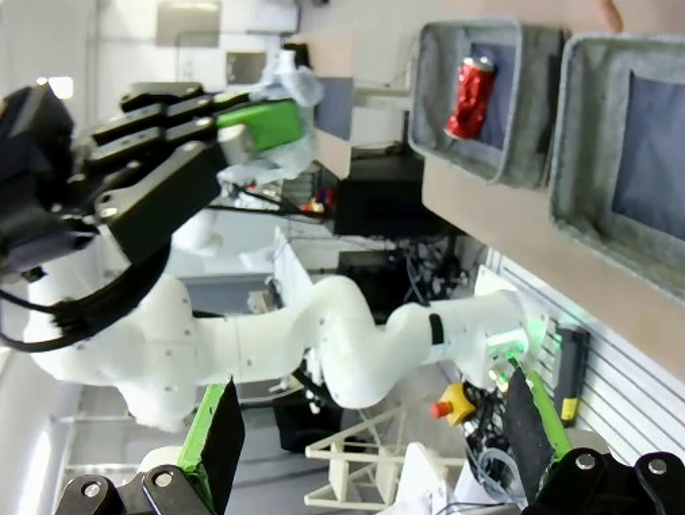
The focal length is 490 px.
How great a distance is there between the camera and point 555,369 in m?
0.783

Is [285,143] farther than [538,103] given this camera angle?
No

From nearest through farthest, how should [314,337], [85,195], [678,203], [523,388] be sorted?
[523,388] → [85,195] → [678,203] → [314,337]

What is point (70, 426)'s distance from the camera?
334.6cm

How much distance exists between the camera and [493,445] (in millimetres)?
952

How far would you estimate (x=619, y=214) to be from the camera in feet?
1.657

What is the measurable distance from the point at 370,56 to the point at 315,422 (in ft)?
8.505

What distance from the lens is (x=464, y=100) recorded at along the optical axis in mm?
736

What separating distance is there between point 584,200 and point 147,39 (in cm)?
595.6

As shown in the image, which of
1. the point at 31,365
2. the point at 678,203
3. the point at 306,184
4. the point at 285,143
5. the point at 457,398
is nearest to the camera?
the point at 285,143

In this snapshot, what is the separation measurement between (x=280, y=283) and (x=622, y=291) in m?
2.375

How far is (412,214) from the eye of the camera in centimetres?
205.2

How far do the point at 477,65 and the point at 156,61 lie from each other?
18.490ft

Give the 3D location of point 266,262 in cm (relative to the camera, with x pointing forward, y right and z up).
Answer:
(276.9, -42.3, -3.0)

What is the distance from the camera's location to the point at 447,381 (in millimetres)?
2666

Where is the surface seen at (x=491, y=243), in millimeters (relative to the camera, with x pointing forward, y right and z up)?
(781, 240, 22)

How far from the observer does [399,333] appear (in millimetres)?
844

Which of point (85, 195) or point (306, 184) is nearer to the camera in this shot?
point (85, 195)

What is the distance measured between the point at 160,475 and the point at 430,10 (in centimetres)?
296.9

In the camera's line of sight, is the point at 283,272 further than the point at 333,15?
No

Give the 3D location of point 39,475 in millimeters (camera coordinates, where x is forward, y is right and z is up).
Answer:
(2671, -2016, -1458)

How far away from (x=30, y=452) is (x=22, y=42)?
2.840 m

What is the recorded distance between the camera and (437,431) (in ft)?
9.135
